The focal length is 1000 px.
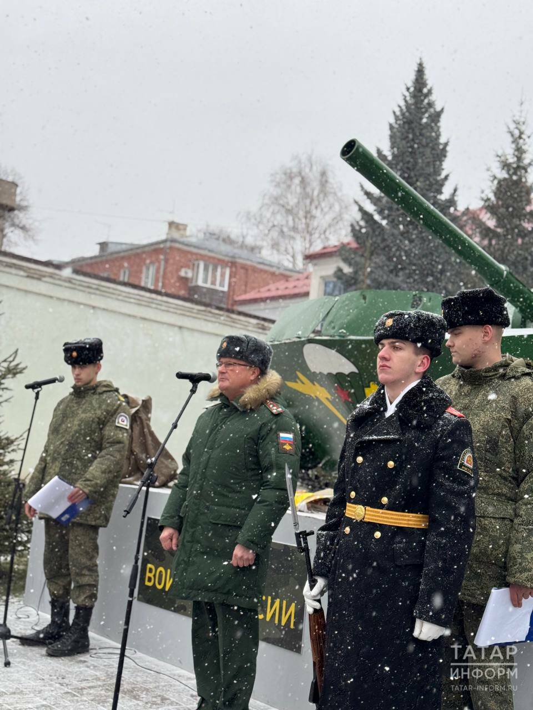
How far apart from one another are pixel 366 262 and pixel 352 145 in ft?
62.6

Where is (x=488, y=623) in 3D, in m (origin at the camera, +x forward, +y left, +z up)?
(3.80, -0.85, -1.02)

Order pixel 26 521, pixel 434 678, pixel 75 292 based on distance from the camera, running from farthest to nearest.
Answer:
pixel 75 292, pixel 26 521, pixel 434 678

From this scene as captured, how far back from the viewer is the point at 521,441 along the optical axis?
13.1ft

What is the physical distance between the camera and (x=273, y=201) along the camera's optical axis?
120 ft

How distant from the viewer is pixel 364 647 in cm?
342

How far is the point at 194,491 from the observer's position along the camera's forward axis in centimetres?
498

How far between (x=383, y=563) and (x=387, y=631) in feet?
0.75

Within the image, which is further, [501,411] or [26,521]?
[26,521]

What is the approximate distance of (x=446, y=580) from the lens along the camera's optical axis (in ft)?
11.0

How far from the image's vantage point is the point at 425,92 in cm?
2922

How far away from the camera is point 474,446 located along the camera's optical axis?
4078mm

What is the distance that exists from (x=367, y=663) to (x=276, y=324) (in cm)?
507

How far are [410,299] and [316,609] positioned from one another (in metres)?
3.64

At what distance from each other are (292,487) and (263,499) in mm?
686

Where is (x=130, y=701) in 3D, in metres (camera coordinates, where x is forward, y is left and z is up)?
(5.50, 0.75, -1.92)

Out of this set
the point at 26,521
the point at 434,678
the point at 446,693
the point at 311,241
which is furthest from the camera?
the point at 311,241

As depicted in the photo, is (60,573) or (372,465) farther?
(60,573)

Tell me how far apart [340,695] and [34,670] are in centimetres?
306

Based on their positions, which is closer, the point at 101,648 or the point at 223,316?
the point at 101,648

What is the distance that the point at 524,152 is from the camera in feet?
92.8

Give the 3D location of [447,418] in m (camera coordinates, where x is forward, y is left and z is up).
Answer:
(3.60, -0.65, -0.23)

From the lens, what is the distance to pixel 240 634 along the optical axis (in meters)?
4.79
